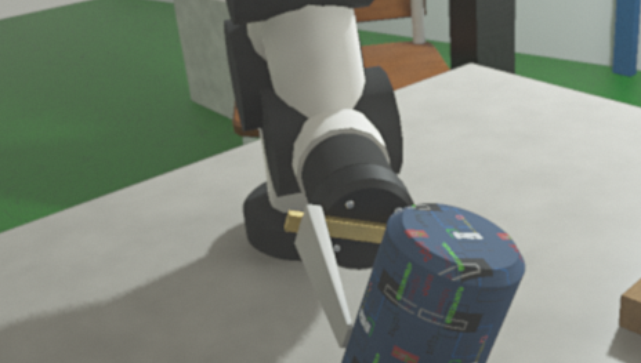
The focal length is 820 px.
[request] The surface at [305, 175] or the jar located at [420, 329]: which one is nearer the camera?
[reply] the jar located at [420, 329]
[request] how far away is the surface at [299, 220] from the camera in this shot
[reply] 52.4cm
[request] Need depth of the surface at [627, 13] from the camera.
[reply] 272.6cm
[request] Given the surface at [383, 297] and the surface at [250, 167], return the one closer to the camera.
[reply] the surface at [383, 297]
